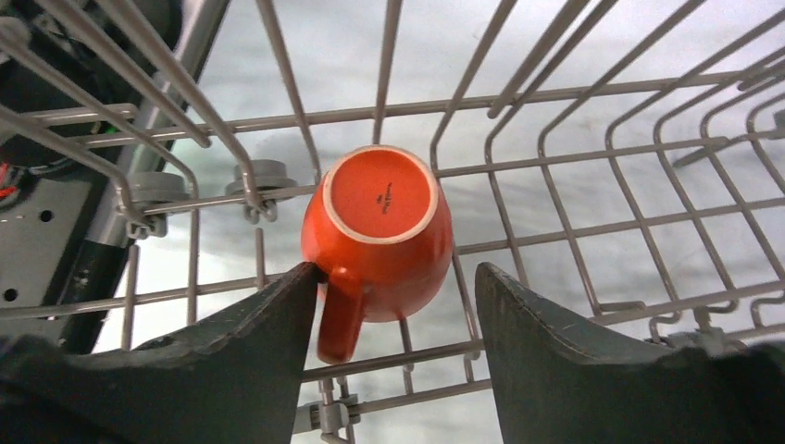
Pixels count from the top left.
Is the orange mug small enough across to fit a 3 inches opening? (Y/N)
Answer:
Y
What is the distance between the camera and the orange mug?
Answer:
4.6 inches
